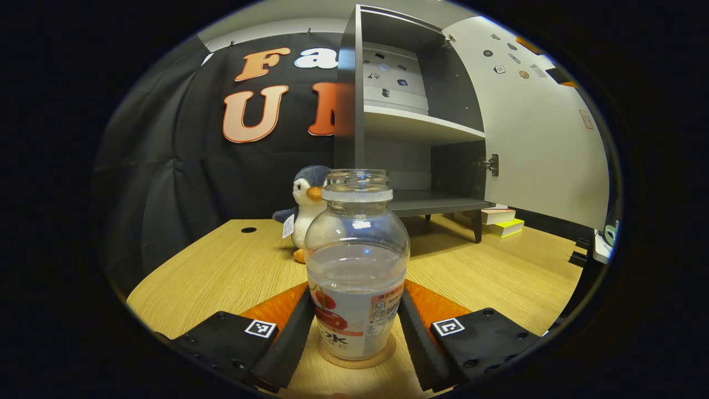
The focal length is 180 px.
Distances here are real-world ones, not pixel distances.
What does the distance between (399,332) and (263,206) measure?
68.5cm

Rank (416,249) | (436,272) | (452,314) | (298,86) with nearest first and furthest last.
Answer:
1. (452,314)
2. (436,272)
3. (416,249)
4. (298,86)

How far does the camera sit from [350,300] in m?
0.08

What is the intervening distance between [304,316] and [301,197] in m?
0.27

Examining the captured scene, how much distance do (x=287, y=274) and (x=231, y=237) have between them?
292 millimetres

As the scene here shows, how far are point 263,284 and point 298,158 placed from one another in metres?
0.53

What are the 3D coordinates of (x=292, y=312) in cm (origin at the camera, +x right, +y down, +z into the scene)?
(-3.8, 7.9, 8.6)

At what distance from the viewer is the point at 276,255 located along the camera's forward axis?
0.38m

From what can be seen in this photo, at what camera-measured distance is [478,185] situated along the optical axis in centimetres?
38.0

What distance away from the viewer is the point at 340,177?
0.300 ft

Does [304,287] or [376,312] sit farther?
[304,287]

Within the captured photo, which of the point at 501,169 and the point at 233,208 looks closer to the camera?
the point at 501,169

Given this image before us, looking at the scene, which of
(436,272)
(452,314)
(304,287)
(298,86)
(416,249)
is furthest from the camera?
(298,86)

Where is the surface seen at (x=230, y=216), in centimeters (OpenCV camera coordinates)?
(-54.4, 7.1, 64.8)

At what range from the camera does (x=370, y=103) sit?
513 mm

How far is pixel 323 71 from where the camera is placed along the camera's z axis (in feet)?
1.99

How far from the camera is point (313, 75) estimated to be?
23.52 inches

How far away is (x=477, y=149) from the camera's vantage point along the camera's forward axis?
1.210 feet

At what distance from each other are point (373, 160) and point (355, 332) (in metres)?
0.52

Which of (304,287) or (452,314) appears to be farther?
(304,287)

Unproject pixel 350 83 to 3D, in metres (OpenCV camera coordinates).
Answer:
(-0.004, -0.261, 0.271)

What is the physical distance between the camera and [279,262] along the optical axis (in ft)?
1.12

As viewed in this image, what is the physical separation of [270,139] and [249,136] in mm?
100
